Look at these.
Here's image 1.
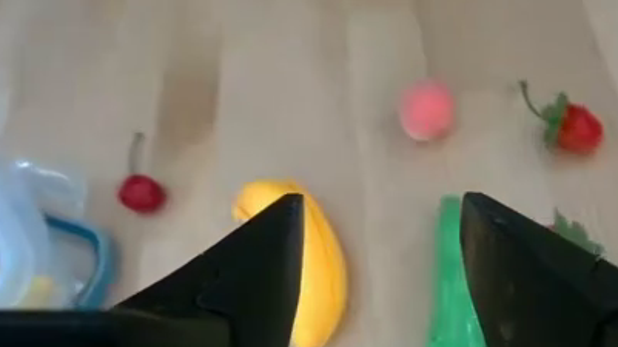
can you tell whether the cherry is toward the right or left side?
Left.

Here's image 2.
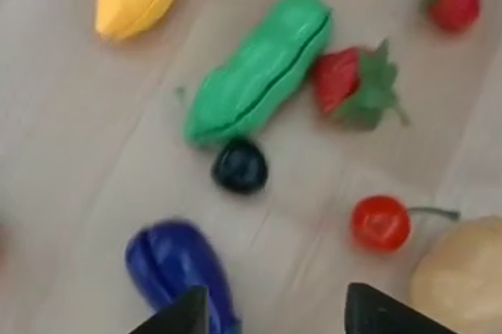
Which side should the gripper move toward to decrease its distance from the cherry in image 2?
Right.

